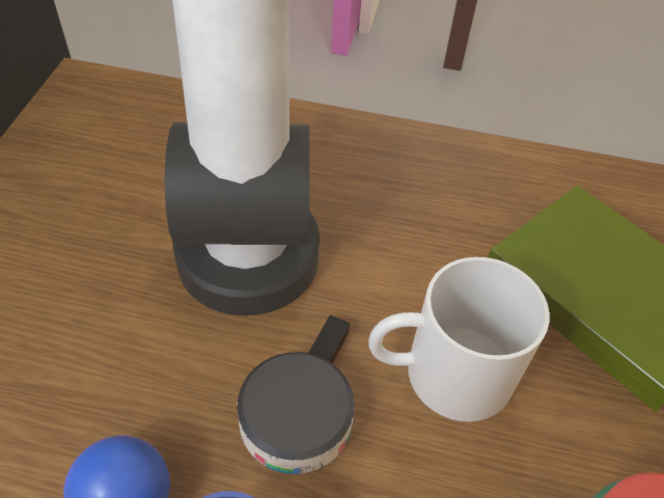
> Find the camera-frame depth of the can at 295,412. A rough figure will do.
48 centimeters
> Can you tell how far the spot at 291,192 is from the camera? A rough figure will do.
49 centimeters
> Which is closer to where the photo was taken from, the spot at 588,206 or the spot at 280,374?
The spot at 280,374
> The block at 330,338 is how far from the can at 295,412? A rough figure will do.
8 centimeters
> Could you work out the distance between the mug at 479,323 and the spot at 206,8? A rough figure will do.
32 centimeters
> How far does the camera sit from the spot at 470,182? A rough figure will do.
69 centimeters
